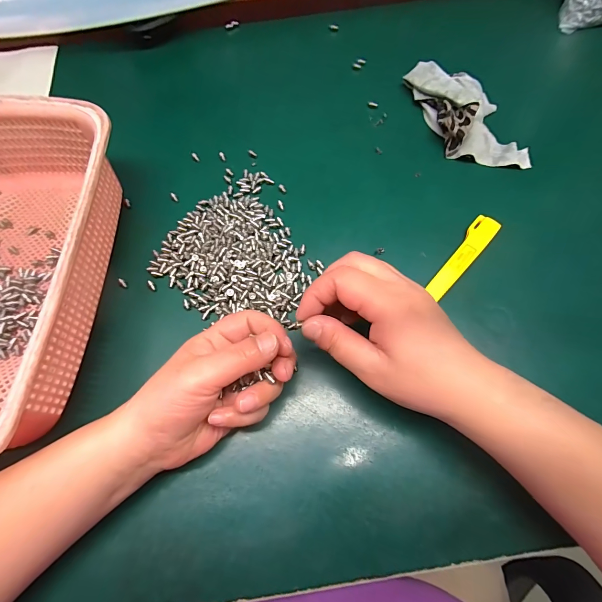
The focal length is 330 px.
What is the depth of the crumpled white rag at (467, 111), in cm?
34.4
